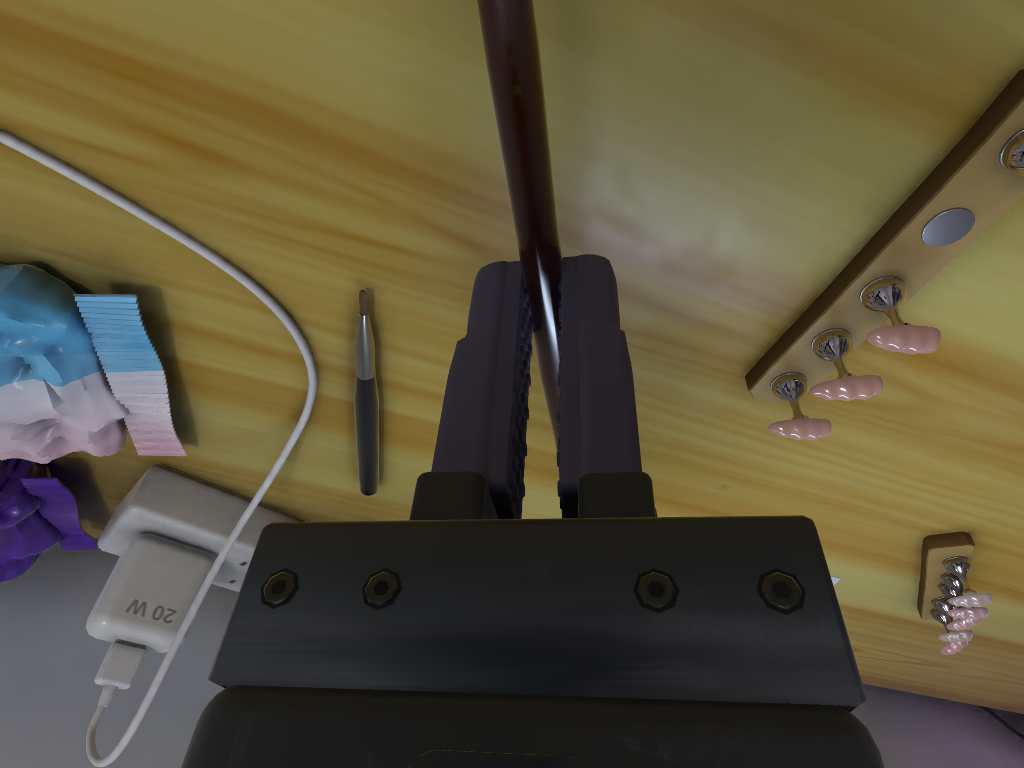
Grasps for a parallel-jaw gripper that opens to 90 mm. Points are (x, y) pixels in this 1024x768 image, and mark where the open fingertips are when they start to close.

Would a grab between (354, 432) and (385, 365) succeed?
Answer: No

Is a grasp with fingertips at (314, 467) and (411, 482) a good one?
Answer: No

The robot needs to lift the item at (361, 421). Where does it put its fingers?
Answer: [[329, 398], [407, 410]]

